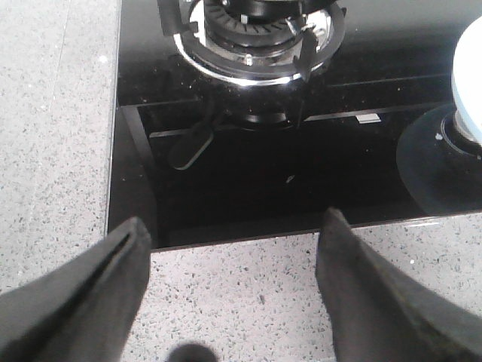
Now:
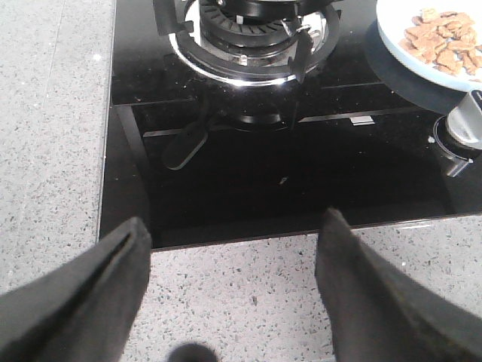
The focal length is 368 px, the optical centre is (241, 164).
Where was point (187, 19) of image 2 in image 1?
[191, 19]
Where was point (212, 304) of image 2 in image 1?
[220, 303]
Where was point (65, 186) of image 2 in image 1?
[73, 187]
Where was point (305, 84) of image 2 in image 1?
[310, 83]
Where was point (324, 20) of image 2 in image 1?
[329, 18]
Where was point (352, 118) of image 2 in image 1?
[359, 116]
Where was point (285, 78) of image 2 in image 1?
[291, 77]
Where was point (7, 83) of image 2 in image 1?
[14, 86]
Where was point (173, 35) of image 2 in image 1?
[178, 35]
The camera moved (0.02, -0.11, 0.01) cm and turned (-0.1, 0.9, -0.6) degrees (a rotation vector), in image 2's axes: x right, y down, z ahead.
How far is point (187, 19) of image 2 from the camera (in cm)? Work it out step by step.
Match in image 1: (191, 19)
Lens distortion: small
With the camera's turn undone = (191, 19) rotated by (0.1, -0.9, 0.6) degrees = (187, 17)
Disparity in y = 17 − 19 = -2 px, too small to triangulate
Depth by eye ≈ 38.2 cm
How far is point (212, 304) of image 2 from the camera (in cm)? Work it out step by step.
Match in image 1: (220, 303)
Lens distortion: small
With the camera's turn undone = (220, 303) rotated by (0.1, -0.9, 0.6) degrees = (213, 302)
Disparity in y = 302 − 304 = -2 px, too small to triangulate
Depth by eye ≈ 25.3 cm
